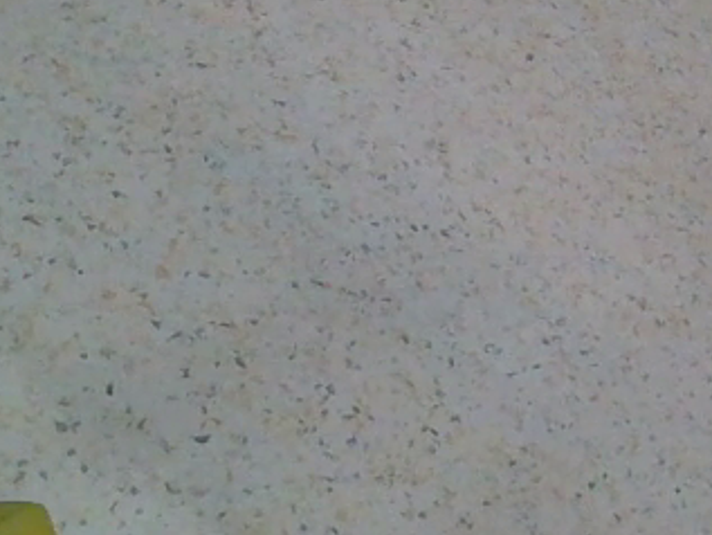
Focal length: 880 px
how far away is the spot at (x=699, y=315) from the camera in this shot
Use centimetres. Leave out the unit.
34.3
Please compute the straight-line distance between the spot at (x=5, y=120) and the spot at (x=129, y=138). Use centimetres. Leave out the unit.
3.5
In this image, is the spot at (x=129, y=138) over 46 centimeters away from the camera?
no
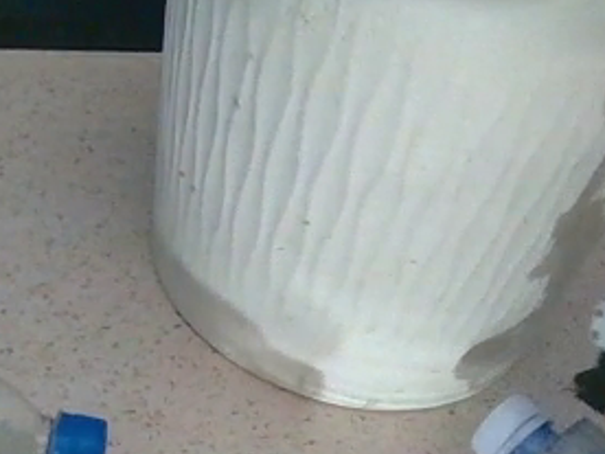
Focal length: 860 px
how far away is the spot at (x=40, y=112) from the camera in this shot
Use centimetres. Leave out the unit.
53.5
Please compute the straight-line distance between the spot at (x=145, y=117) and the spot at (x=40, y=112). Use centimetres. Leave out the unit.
6.3
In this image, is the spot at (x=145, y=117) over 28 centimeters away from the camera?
yes
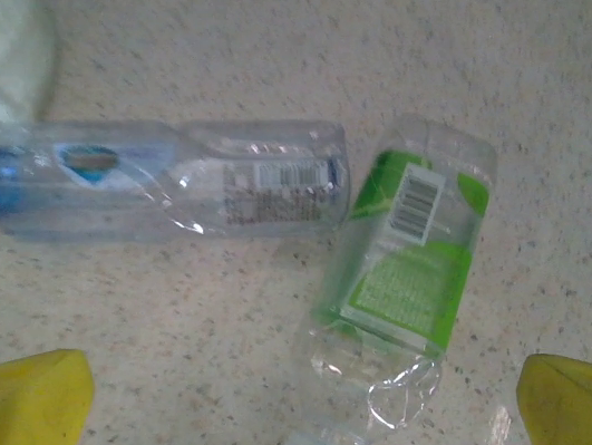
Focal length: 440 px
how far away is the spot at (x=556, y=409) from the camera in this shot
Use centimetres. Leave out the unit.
8.0
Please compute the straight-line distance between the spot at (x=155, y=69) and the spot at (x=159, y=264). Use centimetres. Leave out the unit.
12.5
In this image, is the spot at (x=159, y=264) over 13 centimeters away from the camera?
yes
